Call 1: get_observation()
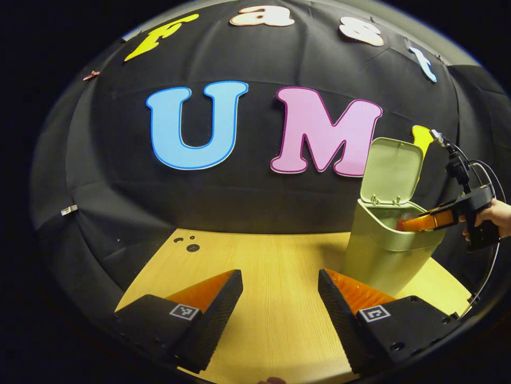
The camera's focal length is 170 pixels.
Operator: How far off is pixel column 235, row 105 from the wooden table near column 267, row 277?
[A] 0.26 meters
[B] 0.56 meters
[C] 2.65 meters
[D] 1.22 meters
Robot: B
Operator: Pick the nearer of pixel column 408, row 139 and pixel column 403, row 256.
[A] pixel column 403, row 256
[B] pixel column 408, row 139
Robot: A
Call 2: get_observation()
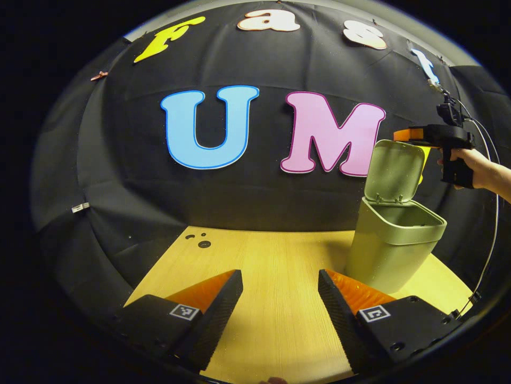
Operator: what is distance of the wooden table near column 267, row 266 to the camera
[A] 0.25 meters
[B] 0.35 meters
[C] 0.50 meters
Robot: C
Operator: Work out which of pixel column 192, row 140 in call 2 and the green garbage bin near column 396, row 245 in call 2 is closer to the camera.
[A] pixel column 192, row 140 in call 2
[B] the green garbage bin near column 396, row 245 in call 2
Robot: B
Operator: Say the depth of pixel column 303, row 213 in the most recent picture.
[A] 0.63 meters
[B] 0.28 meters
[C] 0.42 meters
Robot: A
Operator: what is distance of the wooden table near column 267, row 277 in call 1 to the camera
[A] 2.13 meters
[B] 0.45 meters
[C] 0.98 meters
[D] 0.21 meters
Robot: B
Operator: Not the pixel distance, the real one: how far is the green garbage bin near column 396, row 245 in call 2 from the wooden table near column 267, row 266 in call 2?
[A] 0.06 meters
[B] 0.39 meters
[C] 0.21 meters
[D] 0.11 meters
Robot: B
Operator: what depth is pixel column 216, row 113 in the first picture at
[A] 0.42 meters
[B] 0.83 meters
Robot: A
